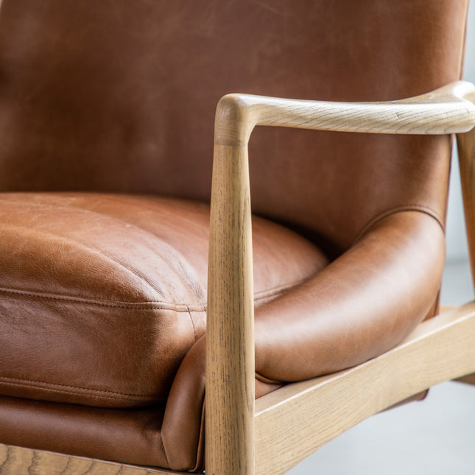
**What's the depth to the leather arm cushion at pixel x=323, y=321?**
Approximately 1.128 meters.

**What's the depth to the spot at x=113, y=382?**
Approximately 1.005 meters.

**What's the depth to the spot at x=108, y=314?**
Approximately 0.997 meters.

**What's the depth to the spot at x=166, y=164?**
Approximately 1.606 meters.

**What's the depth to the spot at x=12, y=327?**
Approximately 1.021 meters.

